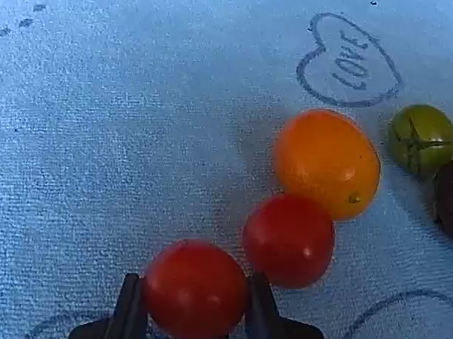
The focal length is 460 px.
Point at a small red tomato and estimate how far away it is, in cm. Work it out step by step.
Location: (289, 238)
Opposite edges: (257, 207), (323, 273)
Size in pixels = sqrt((323 - 257)^2 + (273 - 207)^2) = 93 px
Physical size ≈ 2.8 cm
Distance = focal length * physical size / size in pixels = 460 * 2.8 / 93 = 13.8 cm
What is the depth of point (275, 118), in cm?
19.0
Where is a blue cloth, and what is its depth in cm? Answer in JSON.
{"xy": [19, 93], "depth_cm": 18.7}
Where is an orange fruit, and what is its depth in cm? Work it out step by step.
Location: (326, 160)
Opposite edges: (279, 133), (376, 189)
Size in pixels = sqrt((376 - 279)^2 + (189 - 133)^2) = 112 px
Physical size ≈ 3.7 cm
Distance = focal length * physical size / size in pixels = 460 * 3.7 / 112 = 15.2 cm
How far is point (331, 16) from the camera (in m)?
0.25
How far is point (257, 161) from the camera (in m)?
0.17
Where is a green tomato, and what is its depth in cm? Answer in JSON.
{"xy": [422, 137], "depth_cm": 16.1}
